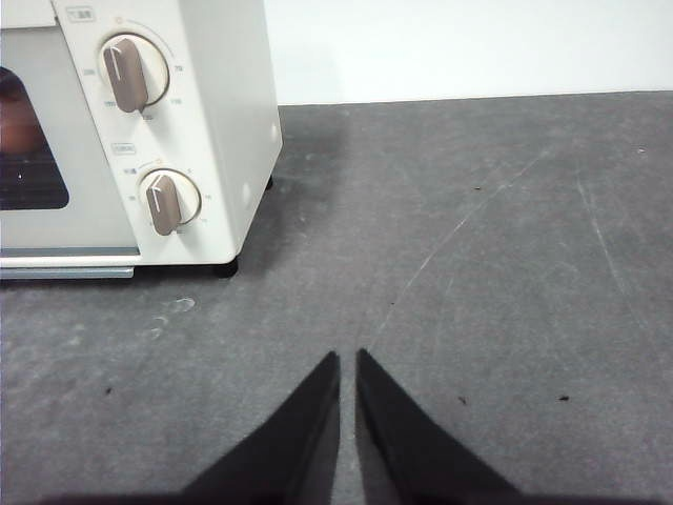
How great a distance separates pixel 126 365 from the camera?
282 millimetres

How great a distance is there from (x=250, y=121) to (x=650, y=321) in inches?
11.82

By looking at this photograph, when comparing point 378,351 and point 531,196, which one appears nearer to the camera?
point 378,351

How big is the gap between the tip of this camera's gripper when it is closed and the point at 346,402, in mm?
139

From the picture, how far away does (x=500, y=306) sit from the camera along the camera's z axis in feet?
1.019

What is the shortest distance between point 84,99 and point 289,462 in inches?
10.13

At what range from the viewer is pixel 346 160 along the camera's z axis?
0.522 m

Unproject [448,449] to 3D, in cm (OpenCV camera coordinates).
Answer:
(1.6, 3.1, 7.5)

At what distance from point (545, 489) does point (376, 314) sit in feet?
0.447

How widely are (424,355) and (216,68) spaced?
0.208m

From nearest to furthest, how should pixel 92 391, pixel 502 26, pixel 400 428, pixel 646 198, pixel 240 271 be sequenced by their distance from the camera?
pixel 400 428
pixel 92 391
pixel 240 271
pixel 646 198
pixel 502 26

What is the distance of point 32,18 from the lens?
23.6cm

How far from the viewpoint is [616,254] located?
0.353m

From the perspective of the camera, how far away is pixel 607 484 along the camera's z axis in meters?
0.210

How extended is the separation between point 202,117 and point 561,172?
1.187 ft

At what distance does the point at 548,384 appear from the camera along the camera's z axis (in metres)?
0.257

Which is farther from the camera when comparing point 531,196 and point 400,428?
point 531,196

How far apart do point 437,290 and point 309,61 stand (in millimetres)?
459

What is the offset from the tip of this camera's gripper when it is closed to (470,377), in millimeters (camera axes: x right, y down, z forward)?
(69, 40, 140)

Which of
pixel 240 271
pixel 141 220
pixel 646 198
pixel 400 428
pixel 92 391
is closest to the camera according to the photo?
pixel 400 428

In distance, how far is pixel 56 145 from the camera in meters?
0.278

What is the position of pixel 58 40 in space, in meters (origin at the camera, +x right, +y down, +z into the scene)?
(-0.147, -0.108, 0.243)

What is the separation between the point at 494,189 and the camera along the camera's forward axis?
0.447 m

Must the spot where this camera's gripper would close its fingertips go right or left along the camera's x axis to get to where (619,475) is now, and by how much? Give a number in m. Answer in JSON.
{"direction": "right", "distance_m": 0.123}

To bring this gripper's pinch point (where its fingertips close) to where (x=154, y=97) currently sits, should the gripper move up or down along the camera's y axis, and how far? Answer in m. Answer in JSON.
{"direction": "up", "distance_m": 0.112}

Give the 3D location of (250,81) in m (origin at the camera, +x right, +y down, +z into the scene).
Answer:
(-0.071, -0.127, 0.357)
